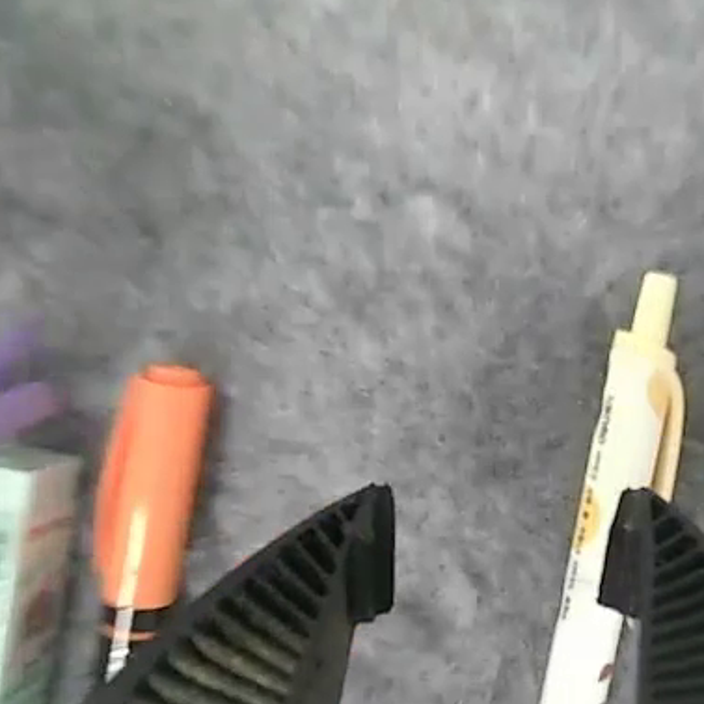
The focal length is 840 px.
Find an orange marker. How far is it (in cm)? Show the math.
Location: (155, 470)
Opposite edges: (94, 513), (189, 531)
Size in pixels = √((189 − 94)² + (531 − 513)²) = 97 px
True size ≈ 1.7 cm
Depth = focal length × true size / size in pixels = 840 × 1.7 / 97 = 14.7 cm
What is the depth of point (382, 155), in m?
0.145
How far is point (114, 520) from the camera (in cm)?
14.2
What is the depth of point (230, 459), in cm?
15.1
